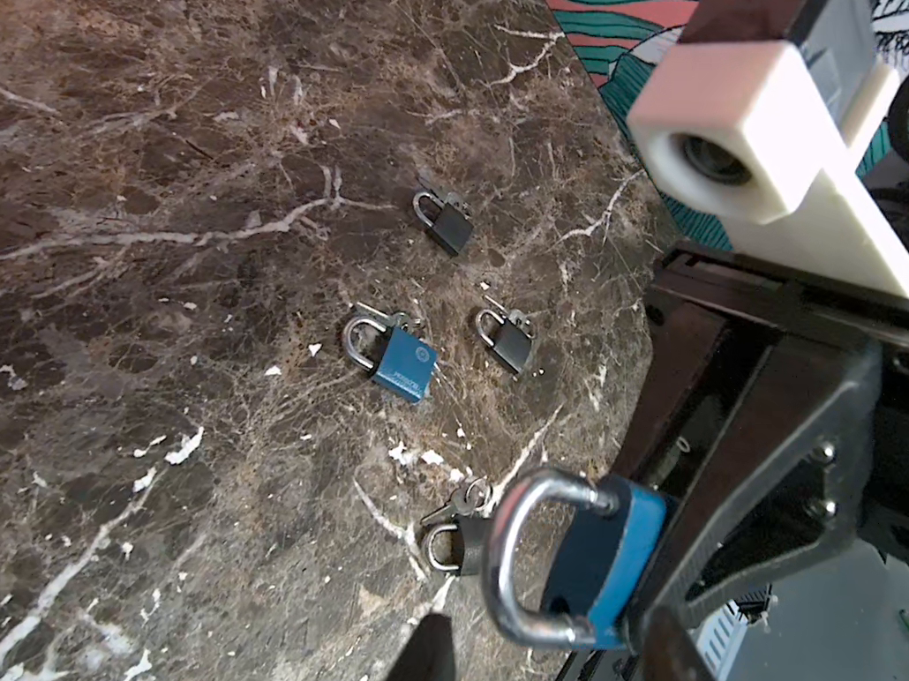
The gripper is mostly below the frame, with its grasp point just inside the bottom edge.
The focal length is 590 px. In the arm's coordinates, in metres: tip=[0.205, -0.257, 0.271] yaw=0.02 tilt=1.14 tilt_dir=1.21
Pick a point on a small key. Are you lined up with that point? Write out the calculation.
Small key: at (470, 498)
Going straight down, the gripper lands at: (168, 673)
Error right in the picture ≈ 0.152 m
Error up in the picture ≈ 0.094 m
Picture right, in the arm's axes = (cos(yaw), sin(yaw)) = (cos(0.02), sin(0.02)) = (1.000, 0.020)
Picture up, in the arm's axes = (-sin(yaw), cos(yaw)) = (-0.020, 1.000)
Move = error right * picture right + error up * picture up = 0.152 * (1.000, 0.020) + 0.094 * (-0.020, 1.000) = (0.150, 0.097) m
Target = tip + move = (0.205, -0.257) + (0.150, 0.097) = (0.355, -0.160) m
Length of the move = sqrt(0.150^2 + 0.097^2) = 0.179 m
Lined up (within 0.02 m)? 0.179 >= 0.02, so no
